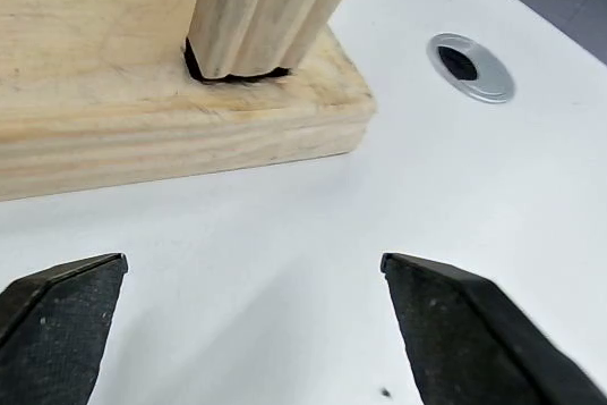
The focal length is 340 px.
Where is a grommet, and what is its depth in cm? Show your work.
Location: (472, 66)
Endpoints: (434, 37), (509, 99)
Apparent size = sqrt((509 - 434)^2 + (99 - 37)^2) = 97 px
Real size ≈ 6.6 cm
Depth = focal length * real size / apparent size = 340 * 6.6 / 97 = 23.1 cm
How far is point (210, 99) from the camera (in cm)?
13.6
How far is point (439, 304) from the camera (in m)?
0.072
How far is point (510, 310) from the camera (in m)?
0.061
